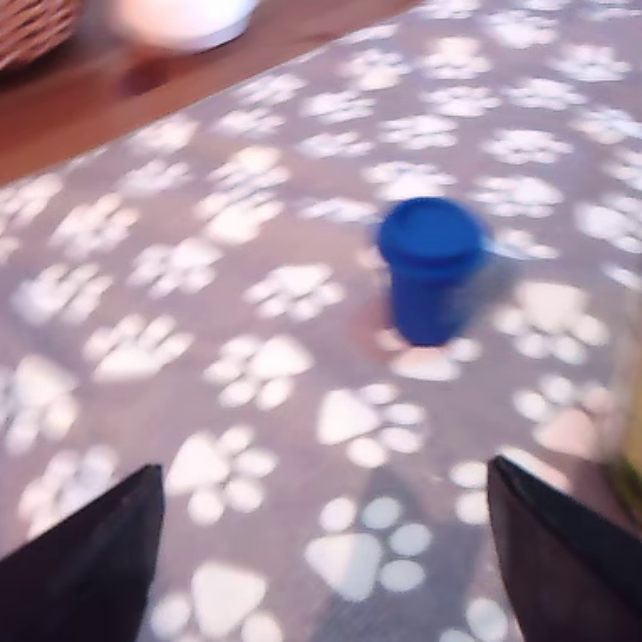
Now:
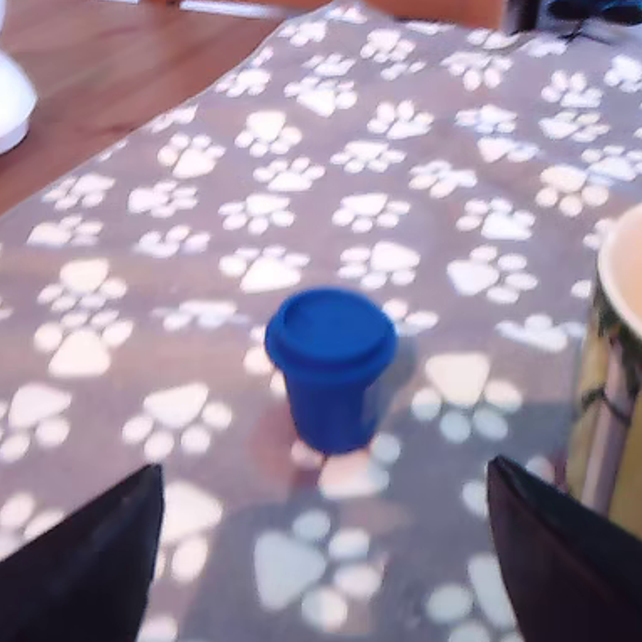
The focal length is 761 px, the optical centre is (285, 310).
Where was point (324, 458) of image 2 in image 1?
[409, 346]
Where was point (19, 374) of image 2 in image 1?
[185, 229]
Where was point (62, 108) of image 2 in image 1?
[280, 11]
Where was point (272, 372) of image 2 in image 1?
[385, 268]
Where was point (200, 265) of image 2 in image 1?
[356, 169]
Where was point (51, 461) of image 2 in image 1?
[188, 302]
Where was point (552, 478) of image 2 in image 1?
[606, 407]
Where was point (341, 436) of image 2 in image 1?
[422, 329]
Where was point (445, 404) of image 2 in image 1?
[532, 326]
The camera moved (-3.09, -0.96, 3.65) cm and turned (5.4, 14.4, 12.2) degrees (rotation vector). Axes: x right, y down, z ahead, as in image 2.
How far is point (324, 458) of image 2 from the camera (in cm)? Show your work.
Match in image 1: (409, 346)
Lens distortion: small
With the camera's turn undone = (409, 346) rotated by (-5.4, -14.4, -12.2) degrees = (230, 411)
Parallax in x = 230 − 324 = -94 px
Pixels from centre = 230 − 285 = -55 px
Depth = (focal length × move right − pixels from centre × move ahead) ÷ parallax = (761 × (-3.09) − (-55) × 3.65) ÷ (-94) = (-2351.49 − (-200.75)) ÷ (-94) = -2150.74 ÷ (-94) = 22.9 cm
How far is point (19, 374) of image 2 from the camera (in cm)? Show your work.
Match in image 1: (185, 229)
Lens distortion: small
With the camera's turn undone = (185, 229) rotated by (-5.4, -14.4, -12.2) degrees = (-27, 343)
Parallax in x = -27 − 19 = -46 px
Pixels from centre = -27 − 285 = -312 px
Depth = (focal length × move right − pixels from centre × move ahead) ÷ parallax = (761 × (-3.09) − (-312) × 3.65) ÷ (-46) = (-2351.49 − (-1138.8)) ÷ (-46) = -1212.69 ÷ (-46) = 26.4 cm
